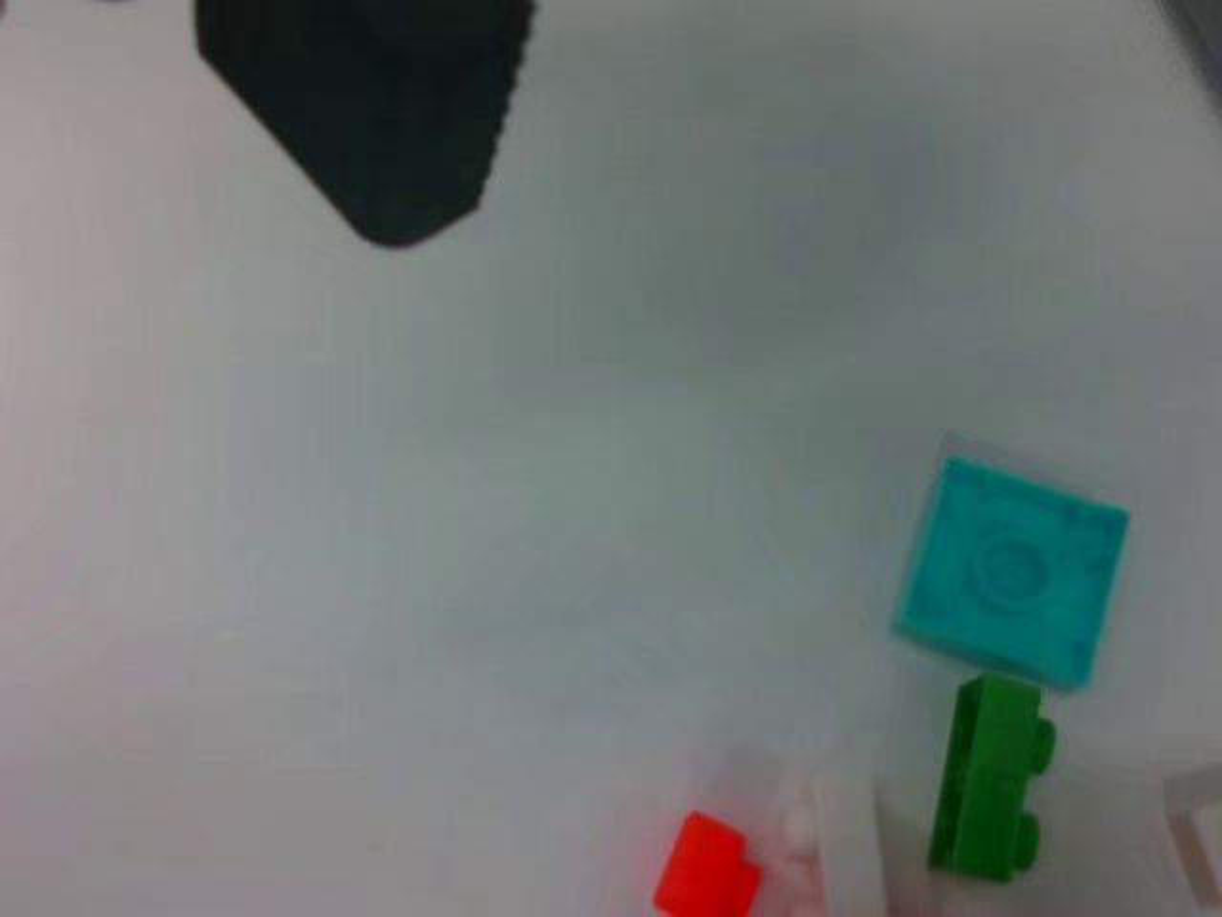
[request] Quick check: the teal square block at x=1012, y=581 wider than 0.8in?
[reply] Yes.
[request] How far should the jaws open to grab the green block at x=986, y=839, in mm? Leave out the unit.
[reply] 14
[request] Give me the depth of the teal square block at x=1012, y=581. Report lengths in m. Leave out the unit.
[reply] 0.20
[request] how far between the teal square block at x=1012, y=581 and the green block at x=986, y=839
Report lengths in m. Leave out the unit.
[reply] 0.04
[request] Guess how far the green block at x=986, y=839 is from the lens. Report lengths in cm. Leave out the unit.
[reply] 18
